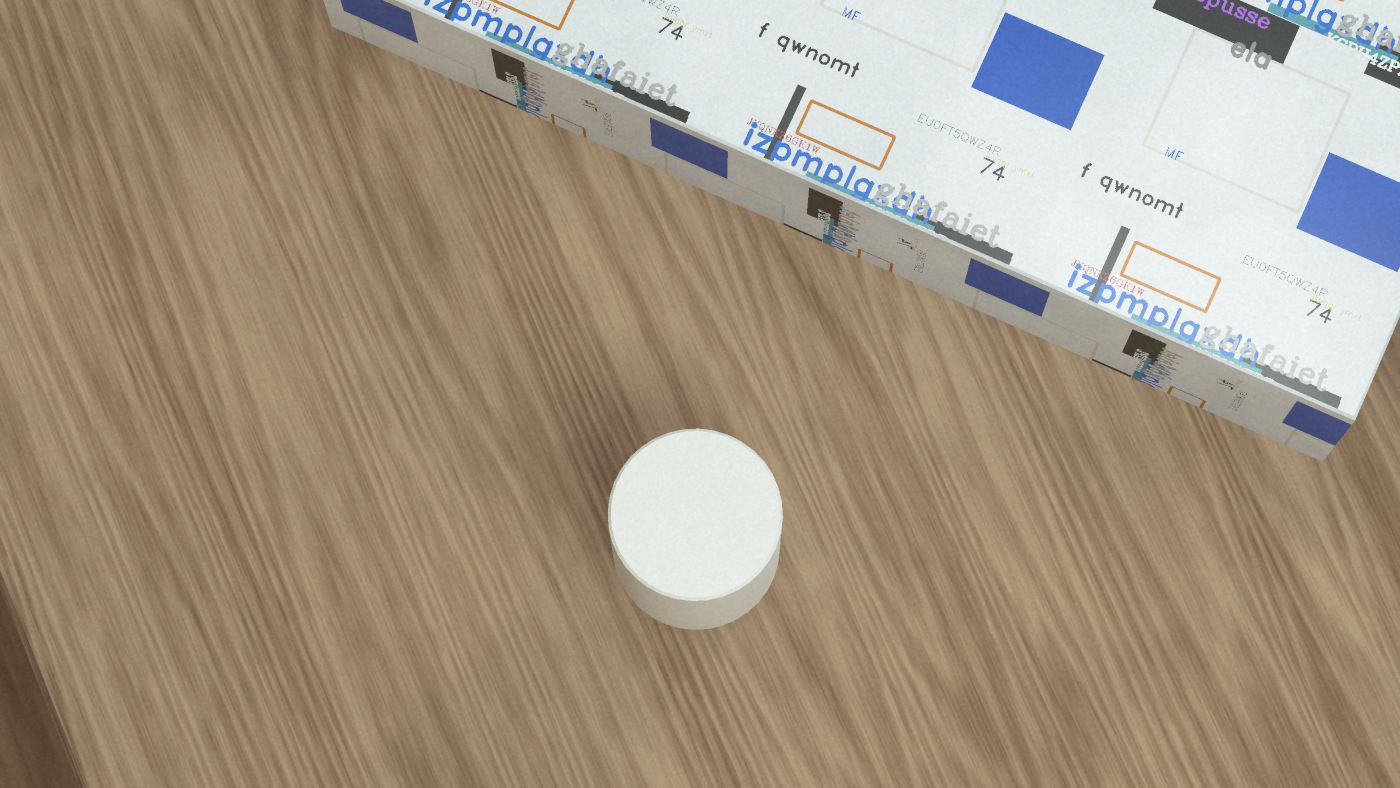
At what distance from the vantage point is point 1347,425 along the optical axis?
1.022 m

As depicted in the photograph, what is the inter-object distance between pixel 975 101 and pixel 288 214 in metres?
0.193

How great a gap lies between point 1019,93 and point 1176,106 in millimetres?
41

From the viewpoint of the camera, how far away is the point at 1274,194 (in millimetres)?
1026

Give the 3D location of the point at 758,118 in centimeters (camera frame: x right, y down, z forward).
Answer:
(1.5, -7.1, 103.1)

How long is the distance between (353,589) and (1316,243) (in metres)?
0.270

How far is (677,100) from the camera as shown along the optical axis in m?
1.032

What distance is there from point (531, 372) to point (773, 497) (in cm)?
9.3

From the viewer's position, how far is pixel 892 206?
1.026m

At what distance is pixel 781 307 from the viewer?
1079 mm

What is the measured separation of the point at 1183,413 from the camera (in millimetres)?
1073

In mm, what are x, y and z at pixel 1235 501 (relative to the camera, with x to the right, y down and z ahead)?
(144, 29, 1068)

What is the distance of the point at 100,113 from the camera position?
109.1 centimetres

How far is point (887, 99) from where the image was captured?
40.61 inches

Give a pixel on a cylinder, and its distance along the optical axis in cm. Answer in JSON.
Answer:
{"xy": [695, 528], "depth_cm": 101.4}
